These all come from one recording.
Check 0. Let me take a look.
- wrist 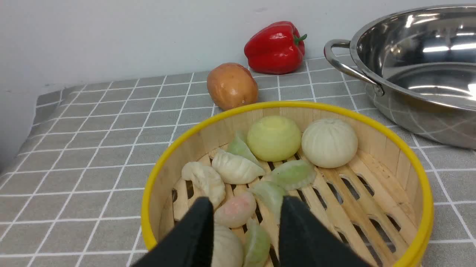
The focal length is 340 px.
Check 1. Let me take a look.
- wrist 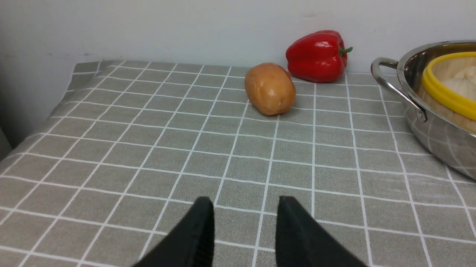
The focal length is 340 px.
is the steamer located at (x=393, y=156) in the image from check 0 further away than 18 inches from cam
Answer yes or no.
no
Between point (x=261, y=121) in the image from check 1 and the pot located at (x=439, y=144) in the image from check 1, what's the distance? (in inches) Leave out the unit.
7.5
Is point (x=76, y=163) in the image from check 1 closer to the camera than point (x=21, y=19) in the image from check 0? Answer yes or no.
yes
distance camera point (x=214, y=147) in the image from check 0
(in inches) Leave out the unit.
13.9
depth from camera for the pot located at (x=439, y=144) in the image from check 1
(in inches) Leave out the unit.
13.1
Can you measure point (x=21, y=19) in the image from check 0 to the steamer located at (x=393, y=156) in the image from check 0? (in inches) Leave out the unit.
20.3
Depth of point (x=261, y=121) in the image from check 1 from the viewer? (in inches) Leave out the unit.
16.4
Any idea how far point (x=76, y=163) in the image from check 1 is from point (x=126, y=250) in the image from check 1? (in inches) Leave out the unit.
5.2
